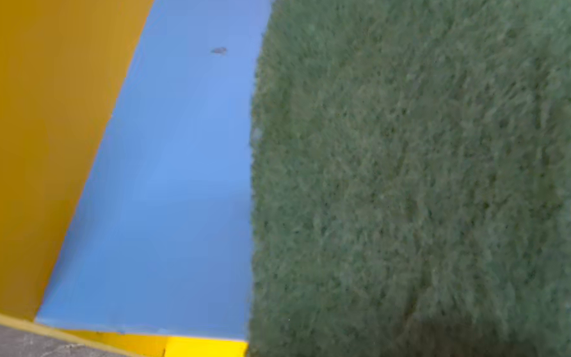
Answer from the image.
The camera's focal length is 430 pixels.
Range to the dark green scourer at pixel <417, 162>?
0.077 m.
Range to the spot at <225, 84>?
0.194 m.
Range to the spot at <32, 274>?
0.156 m.
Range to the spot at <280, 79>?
0.088 m.
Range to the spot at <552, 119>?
0.071 m.
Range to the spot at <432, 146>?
0.077 m.
